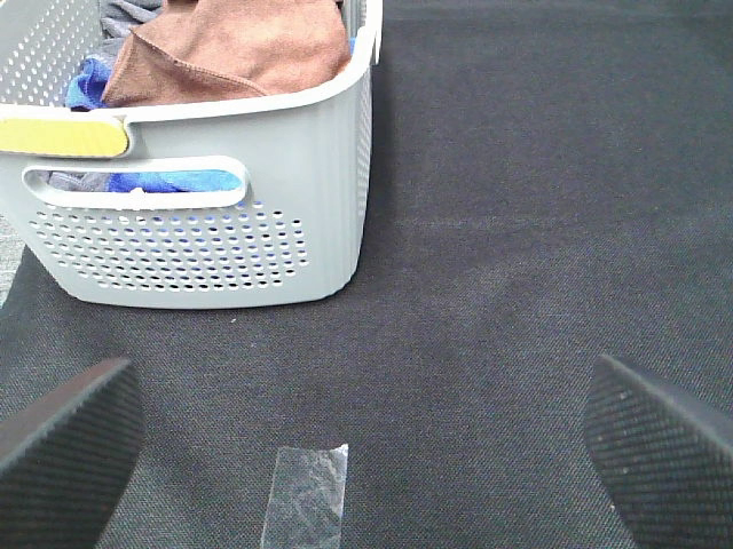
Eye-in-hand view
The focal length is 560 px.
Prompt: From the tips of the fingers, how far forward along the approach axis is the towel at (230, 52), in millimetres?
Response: 421 mm

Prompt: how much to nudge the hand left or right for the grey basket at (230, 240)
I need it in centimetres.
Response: Left 8.1 cm

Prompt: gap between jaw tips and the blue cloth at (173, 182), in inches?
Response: 13.2 in

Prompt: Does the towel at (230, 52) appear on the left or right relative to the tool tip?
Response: Left

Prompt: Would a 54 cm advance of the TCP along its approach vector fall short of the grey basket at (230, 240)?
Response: No

